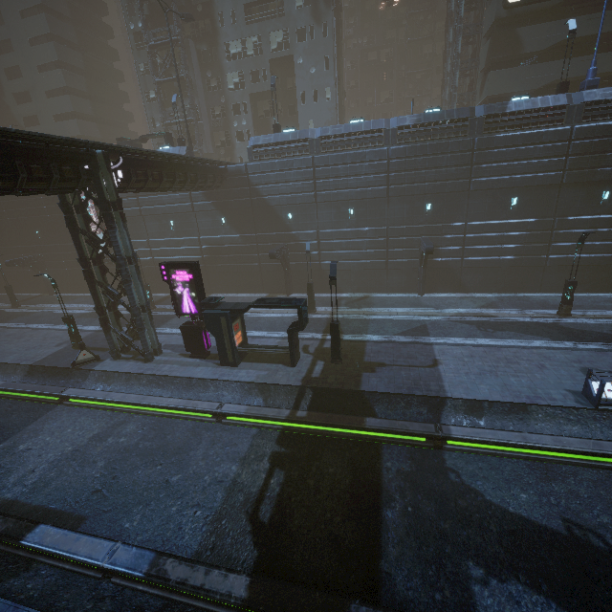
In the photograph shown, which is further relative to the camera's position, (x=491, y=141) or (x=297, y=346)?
(x=491, y=141)

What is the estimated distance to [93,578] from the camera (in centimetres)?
909

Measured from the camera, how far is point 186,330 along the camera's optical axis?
18500mm

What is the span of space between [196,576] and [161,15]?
52.0 m

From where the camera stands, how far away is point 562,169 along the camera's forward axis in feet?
70.8

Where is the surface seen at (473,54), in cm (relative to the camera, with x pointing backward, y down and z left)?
(-3556, -2928, -1950)

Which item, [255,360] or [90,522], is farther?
[255,360]

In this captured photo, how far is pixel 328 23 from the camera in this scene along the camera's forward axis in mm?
33188

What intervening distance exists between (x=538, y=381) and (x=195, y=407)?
16.5m

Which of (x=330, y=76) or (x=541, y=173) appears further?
(x=330, y=76)

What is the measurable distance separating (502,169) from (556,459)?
19.8 meters

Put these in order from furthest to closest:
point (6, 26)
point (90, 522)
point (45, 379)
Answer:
point (6, 26), point (45, 379), point (90, 522)

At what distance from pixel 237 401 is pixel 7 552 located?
9.19m

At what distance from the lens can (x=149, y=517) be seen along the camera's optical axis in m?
10.8

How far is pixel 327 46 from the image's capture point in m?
33.9

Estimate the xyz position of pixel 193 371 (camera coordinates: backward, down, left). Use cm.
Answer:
(-1775, 380, 652)

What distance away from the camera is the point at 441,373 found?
15.6 m

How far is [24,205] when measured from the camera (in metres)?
33.8

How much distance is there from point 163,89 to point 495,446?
51347mm

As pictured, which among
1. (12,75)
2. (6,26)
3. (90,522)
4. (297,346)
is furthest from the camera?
(12,75)

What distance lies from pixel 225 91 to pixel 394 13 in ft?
118

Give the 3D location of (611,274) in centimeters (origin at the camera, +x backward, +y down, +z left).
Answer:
(-2330, -237, -2326)

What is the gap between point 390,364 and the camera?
55.0ft
